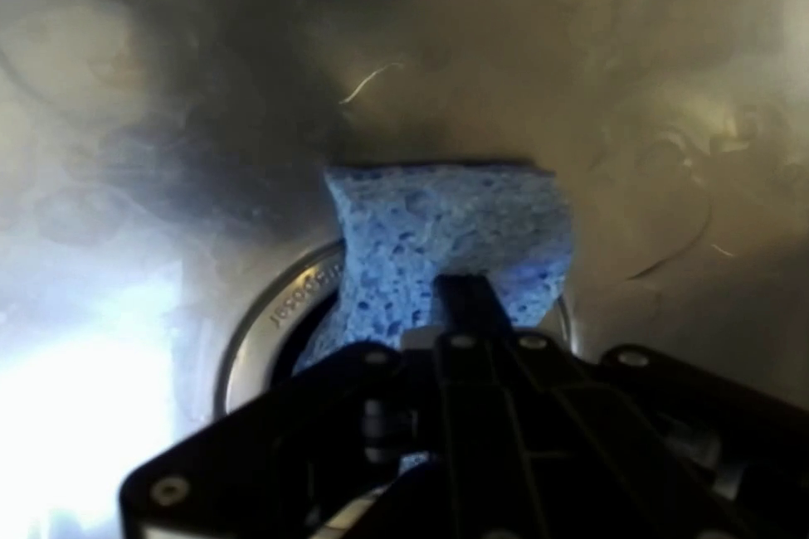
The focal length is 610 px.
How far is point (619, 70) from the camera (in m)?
0.17
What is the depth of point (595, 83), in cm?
16.6
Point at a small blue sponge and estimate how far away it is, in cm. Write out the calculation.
Pixel: (446, 219)
Endpoints: (344, 268), (569, 262)
Span in the image = sqrt((569 - 344)**2 + (268 - 262)**2) = 225 px
Actual span ~ 6.4 cm
Distance = focal length * actual span / span in the image = 610 * 6.4 / 225 = 17.4 cm
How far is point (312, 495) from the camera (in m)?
0.10
